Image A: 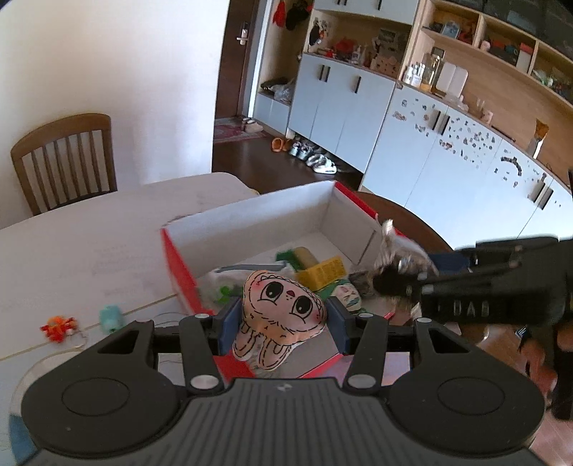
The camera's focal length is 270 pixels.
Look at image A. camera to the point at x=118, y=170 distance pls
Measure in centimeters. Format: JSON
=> {"estimate_cm": 102.3}
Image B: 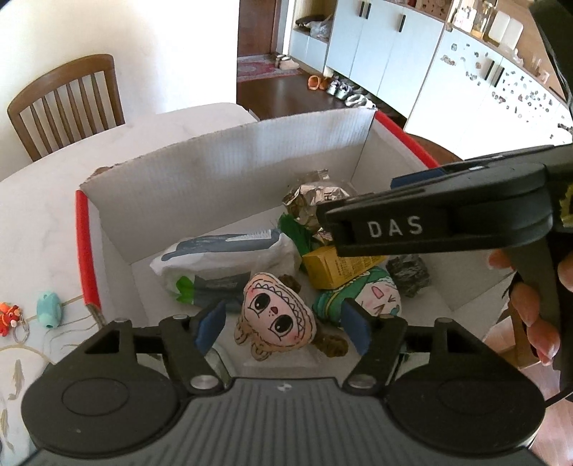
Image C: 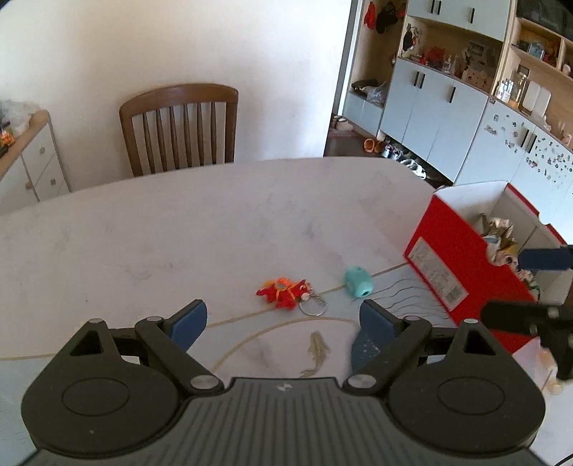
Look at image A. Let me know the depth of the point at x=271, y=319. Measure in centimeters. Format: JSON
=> {"estimate_cm": 13.4}
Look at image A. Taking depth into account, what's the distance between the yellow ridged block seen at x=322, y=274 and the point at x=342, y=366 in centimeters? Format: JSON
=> {"estimate_cm": 12.3}
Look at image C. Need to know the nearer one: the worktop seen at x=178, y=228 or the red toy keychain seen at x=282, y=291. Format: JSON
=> {"estimate": "red toy keychain"}
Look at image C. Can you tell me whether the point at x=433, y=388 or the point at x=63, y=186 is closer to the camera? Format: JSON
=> {"estimate": "point at x=433, y=388"}
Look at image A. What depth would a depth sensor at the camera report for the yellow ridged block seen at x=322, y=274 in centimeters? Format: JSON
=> {"estimate_cm": 35.2}
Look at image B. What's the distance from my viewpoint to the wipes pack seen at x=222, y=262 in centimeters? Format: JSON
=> {"estimate_cm": 17.7}
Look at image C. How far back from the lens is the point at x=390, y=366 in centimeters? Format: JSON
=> {"estimate_cm": 6.3}
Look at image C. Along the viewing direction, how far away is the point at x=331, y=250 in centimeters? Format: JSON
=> {"estimate_cm": 34.0}
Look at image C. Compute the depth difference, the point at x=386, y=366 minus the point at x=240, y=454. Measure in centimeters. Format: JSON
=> {"estimate_cm": 2.9}
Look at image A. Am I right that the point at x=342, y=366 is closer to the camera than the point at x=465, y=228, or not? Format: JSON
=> {"estimate": true}
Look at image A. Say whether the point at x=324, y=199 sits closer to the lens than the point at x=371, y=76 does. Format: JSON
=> {"estimate": true}
